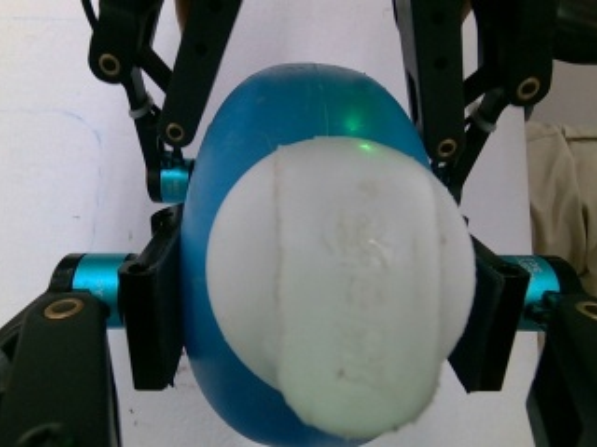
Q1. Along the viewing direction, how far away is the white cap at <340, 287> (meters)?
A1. Its depth is about 0.057 meters.

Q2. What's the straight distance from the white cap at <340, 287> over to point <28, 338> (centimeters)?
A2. Estimated: 4.9 centimeters.

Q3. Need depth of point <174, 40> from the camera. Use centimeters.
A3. Roughly 29.0 centimeters.

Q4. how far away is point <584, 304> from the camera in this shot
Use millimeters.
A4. About 75 millimeters.

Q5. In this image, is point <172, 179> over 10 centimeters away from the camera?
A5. Yep

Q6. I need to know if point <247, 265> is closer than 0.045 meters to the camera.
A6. Nope

